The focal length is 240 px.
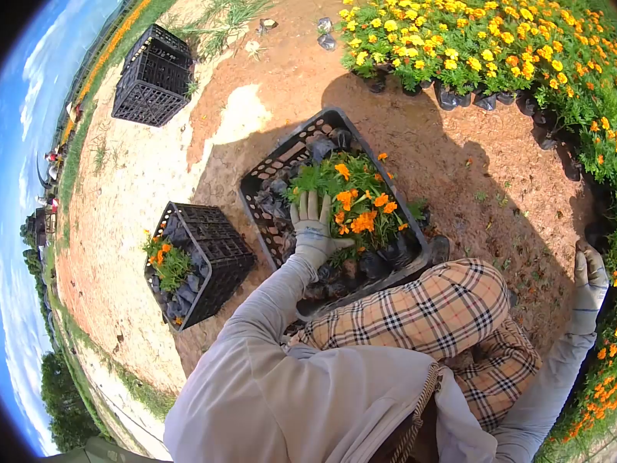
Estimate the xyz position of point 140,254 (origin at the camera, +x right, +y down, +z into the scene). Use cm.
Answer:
(-134.0, 16.9, 153.2)

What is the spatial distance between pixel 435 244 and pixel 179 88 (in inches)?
64.04

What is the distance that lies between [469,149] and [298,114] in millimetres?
672

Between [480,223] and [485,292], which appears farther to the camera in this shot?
[480,223]

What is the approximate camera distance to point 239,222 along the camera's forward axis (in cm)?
102.6

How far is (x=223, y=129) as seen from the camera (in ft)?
3.566

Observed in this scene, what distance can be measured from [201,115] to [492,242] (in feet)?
5.009

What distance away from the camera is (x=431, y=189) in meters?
0.672

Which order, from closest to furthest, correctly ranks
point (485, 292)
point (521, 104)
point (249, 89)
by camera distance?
point (485, 292), point (521, 104), point (249, 89)

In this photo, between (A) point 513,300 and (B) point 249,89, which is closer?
(A) point 513,300

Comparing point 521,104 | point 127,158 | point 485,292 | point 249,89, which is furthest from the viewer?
point 127,158

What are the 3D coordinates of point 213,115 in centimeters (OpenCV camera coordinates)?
(-53.2, -63.6, 112.5)

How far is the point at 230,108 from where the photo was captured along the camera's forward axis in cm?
107.4

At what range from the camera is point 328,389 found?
0.178 meters

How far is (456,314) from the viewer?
0.258 meters

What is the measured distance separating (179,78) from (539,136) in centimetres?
193.8

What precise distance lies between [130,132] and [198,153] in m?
1.340

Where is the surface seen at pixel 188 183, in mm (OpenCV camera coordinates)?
(-676, -270, 1202)

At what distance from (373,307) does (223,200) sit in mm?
919

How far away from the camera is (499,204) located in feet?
1.890

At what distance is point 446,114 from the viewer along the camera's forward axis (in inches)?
25.72

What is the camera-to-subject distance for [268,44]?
990mm

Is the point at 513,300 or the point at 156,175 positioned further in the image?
the point at 156,175
